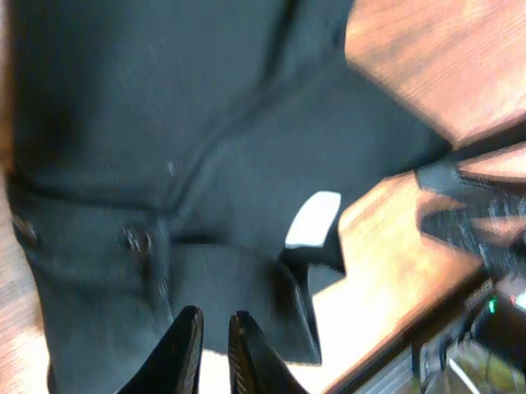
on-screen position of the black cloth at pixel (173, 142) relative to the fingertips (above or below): above
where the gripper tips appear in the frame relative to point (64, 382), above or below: above
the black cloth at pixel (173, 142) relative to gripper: left 2.3 cm, up 1.5 cm, forward 11.2 cm
